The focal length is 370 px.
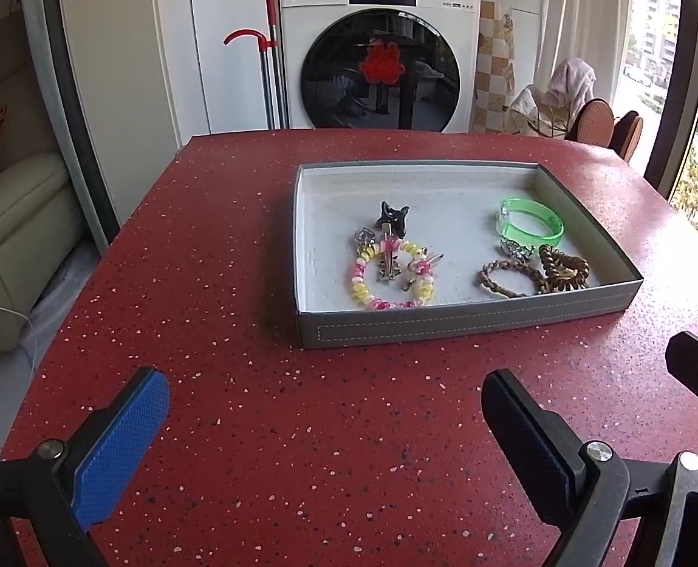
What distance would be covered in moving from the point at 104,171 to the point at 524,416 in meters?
1.084

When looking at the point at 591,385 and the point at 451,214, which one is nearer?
the point at 591,385

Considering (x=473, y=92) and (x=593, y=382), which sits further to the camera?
(x=473, y=92)

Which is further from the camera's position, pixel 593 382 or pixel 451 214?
pixel 451 214

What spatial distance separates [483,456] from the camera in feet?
0.633

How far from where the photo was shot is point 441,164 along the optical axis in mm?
390

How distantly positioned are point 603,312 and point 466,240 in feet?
0.474

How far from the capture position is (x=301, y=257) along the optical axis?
0.990 ft

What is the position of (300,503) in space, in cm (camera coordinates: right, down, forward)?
(-2.4, 11.9, 17.6)

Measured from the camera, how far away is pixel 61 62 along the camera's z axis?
23.49 inches

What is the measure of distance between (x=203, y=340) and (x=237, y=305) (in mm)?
40

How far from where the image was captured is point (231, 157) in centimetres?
47.6

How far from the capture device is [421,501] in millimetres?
176

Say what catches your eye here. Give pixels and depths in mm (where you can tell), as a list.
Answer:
- braided brown bracelet [505,277]
- red speckled table [319,454]: 198 mm
- green bangle [532,219]
- grey tray [465,327]: 251 mm
- brown coil hair tie [566,266]
- washing machine [375,47]: 925 mm

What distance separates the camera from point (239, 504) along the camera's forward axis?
173mm

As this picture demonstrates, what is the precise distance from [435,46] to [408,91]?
0.559ft

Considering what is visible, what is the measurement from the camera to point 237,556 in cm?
15.0

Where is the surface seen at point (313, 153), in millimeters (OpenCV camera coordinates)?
(-46, -172, 476)
